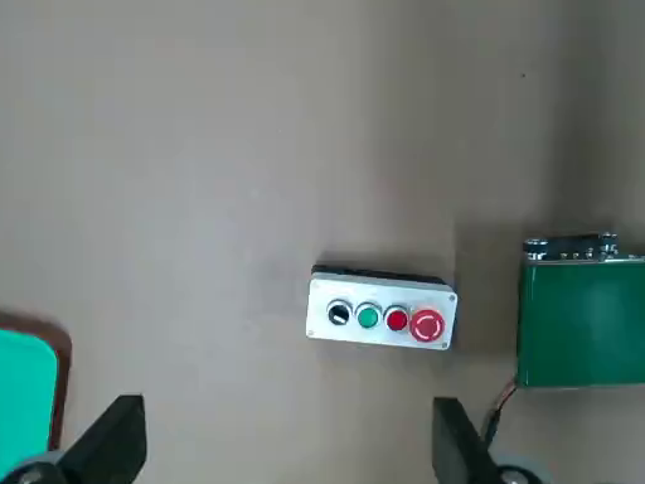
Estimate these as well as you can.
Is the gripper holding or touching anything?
No, the gripper is open and isn't holding anything.
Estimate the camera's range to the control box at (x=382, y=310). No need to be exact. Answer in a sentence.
I'd estimate 559 mm.
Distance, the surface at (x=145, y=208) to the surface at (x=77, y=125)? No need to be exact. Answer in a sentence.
That's roughly 126 mm.
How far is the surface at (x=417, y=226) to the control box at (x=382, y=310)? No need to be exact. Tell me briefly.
Best guess: 123 mm.
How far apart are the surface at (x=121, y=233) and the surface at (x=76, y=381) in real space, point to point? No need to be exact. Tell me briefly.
About 216 mm apart.
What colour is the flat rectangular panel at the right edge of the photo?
It is dark green.
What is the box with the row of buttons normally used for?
It is normally used to control a machine, such as starting or stopping it.
